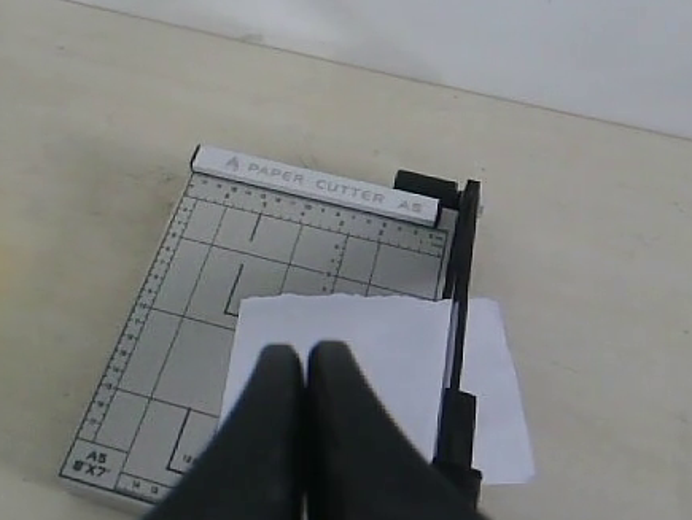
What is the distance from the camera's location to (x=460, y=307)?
426 mm

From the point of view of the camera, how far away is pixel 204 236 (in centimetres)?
49.1

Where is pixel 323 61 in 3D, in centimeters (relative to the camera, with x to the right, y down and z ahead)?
(-1.8, -15.9, 61.8)

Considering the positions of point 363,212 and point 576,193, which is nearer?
point 363,212

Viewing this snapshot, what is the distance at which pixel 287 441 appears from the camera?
0.299 ft

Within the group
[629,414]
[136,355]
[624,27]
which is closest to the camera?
[136,355]

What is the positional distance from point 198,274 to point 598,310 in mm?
255

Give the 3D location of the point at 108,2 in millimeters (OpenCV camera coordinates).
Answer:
(-198, -215, 633)

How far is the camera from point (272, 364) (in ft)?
0.357

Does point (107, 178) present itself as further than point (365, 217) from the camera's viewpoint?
Yes

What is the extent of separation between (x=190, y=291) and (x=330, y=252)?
0.089 metres

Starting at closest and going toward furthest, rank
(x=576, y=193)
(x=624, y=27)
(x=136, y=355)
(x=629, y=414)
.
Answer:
1. (x=136, y=355)
2. (x=629, y=414)
3. (x=624, y=27)
4. (x=576, y=193)

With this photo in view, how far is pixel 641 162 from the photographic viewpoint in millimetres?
580

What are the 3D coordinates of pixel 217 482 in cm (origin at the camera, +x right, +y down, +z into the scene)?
(-1.3, 2.2, 8.2)

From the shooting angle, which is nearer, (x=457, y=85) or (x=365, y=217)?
(x=365, y=217)

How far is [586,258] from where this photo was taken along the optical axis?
539mm

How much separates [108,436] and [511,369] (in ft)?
0.783

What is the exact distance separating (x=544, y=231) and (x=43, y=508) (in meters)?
0.356

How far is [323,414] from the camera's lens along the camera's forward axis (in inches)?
3.79

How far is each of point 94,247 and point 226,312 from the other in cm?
12.2

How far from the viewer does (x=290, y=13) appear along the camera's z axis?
589mm

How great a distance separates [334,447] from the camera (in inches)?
3.51

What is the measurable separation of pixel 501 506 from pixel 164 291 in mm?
226
